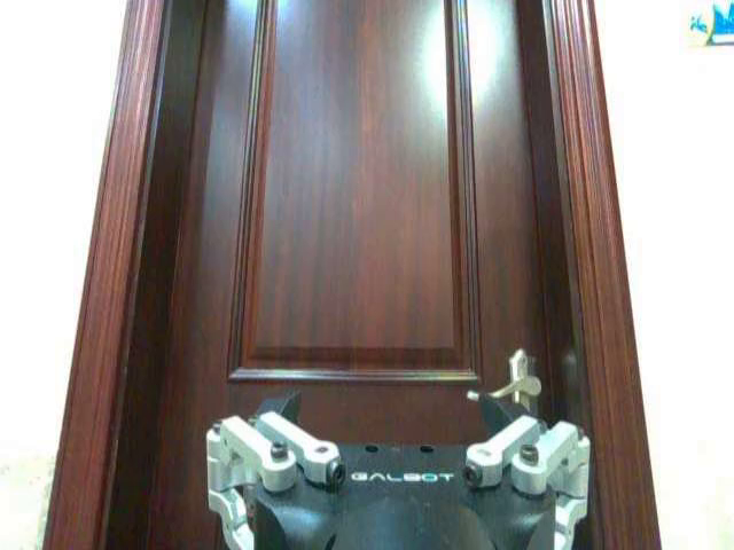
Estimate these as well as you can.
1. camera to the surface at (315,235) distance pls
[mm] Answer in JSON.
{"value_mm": 705}
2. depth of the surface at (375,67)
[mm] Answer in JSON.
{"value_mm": 778}
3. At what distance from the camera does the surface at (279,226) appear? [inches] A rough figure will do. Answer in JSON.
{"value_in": 28}
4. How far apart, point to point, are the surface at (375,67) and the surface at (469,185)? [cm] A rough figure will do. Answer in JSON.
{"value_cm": 28}
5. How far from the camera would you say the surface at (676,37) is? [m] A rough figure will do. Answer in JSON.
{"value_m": 0.64}
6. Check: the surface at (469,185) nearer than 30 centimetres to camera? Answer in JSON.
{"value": false}
